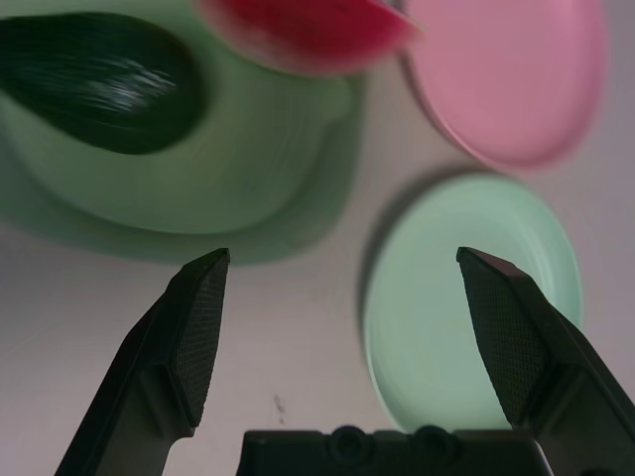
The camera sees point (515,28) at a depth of 296mm.
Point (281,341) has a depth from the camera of 230mm.
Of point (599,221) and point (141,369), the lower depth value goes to point (141,369).
